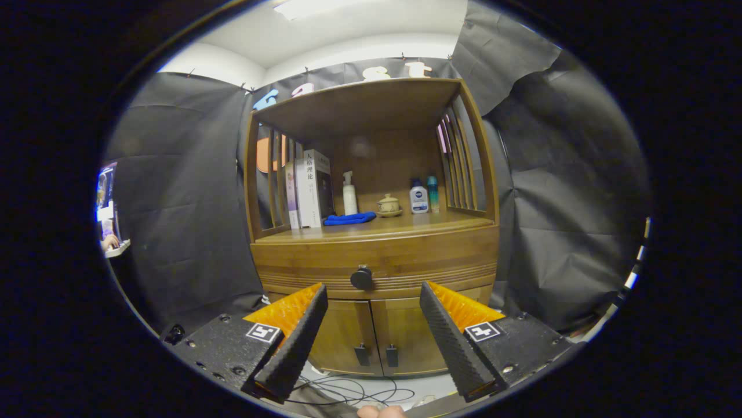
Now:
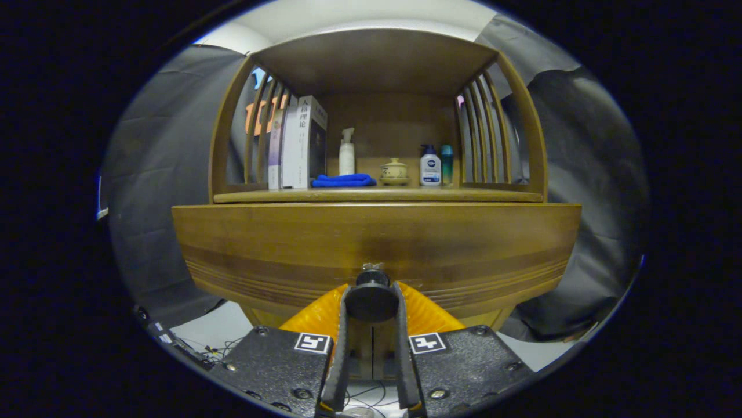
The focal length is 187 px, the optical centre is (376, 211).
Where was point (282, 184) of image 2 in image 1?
[301, 225]
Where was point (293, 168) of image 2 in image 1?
[308, 212]
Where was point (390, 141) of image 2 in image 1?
[384, 177]
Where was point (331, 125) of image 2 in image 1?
[334, 167]
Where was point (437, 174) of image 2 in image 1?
[424, 203]
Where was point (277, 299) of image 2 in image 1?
hidden
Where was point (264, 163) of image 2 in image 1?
[284, 208]
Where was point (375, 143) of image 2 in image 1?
[371, 180]
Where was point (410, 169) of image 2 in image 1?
[402, 201]
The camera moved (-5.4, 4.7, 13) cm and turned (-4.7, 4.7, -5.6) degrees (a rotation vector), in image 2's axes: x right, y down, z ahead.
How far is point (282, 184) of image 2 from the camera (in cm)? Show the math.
Same point in image 1: (301, 225)
Lens distortion: too large to triangulate
Depth by eye ~ 39.4 cm
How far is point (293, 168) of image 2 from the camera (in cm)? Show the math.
Same point in image 1: (308, 212)
Lens distortion: too large to triangulate
Depth by eye ~ 38.4 cm
